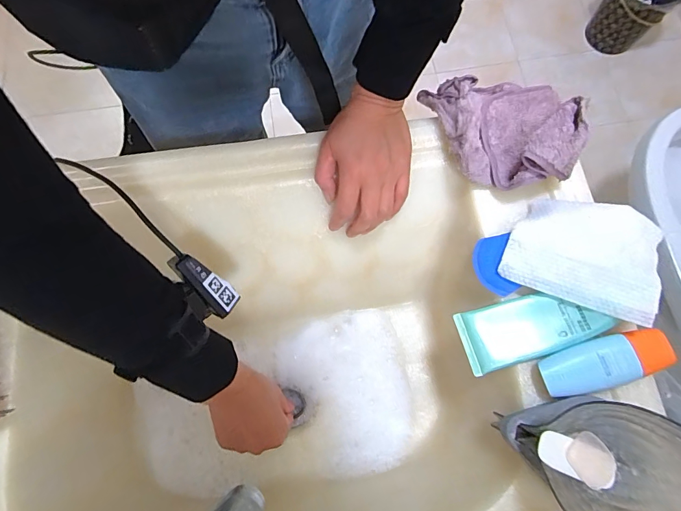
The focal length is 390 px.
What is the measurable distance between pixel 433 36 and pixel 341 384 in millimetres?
397

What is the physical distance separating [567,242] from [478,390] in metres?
0.178

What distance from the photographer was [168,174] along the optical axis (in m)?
0.413

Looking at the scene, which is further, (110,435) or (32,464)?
(110,435)

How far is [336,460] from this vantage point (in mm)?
467

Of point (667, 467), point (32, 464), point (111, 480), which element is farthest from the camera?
point (111, 480)

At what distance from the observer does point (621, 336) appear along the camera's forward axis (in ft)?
1.123

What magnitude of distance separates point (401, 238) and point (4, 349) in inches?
16.51

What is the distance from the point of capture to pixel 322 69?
0.400 metres

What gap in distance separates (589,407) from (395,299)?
259 mm

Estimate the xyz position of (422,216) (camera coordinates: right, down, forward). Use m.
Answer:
(0.096, -0.046, 0.454)

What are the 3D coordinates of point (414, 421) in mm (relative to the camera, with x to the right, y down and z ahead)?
(91, 206, 482)

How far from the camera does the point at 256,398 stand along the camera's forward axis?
0.392 metres

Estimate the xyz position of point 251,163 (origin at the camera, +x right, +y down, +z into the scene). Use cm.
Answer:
(-9.7, -10.0, 42.3)

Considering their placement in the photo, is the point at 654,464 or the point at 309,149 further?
the point at 309,149

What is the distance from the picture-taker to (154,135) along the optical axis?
0.547 meters

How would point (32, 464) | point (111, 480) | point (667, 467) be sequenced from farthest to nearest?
1. point (111, 480)
2. point (32, 464)
3. point (667, 467)

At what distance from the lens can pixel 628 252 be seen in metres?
0.343

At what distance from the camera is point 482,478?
35.9 centimetres

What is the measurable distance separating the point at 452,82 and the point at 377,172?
135 mm

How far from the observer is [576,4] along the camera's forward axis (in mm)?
1455

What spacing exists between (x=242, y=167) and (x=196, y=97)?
0.150 metres
